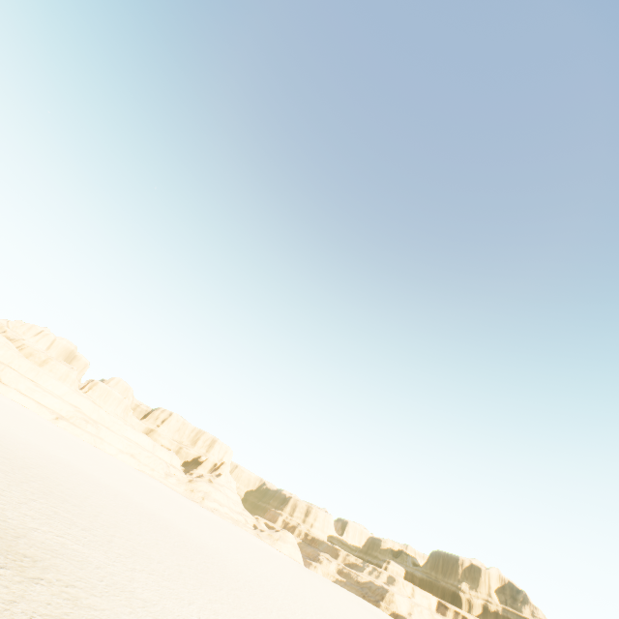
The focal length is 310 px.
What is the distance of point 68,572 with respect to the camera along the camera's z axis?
839cm

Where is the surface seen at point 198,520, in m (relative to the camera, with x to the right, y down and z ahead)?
(-15.84, 30.24, 44.28)

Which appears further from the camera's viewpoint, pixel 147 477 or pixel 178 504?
pixel 147 477

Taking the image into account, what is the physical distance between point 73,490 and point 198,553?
9.15m

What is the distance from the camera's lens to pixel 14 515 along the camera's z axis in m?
10.1

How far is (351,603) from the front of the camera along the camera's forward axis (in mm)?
55750

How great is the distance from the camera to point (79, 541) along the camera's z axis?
435 inches

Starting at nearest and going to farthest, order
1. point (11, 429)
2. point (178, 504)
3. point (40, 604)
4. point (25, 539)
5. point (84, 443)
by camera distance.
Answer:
1. point (40, 604)
2. point (25, 539)
3. point (11, 429)
4. point (178, 504)
5. point (84, 443)

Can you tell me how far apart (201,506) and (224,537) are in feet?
137

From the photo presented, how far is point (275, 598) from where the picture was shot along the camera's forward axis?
20906 millimetres

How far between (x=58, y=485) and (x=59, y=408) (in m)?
73.3

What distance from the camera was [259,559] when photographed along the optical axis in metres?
39.7

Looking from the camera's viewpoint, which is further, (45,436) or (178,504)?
(178,504)

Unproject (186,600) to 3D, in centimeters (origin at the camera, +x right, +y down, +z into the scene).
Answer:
(-450, 1061, 1130)

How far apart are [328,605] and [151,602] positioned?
3339cm

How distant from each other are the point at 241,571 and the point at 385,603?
6652 centimetres

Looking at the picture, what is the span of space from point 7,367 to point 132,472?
37.4 metres

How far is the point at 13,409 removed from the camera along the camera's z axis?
166 ft

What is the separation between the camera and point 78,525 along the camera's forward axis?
41.5ft

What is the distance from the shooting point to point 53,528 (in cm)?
1082

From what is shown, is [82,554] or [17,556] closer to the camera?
[17,556]

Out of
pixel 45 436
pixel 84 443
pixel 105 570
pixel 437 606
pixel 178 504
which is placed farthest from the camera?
pixel 437 606

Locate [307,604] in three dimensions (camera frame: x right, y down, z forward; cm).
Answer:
(-20, 2492, 2619)
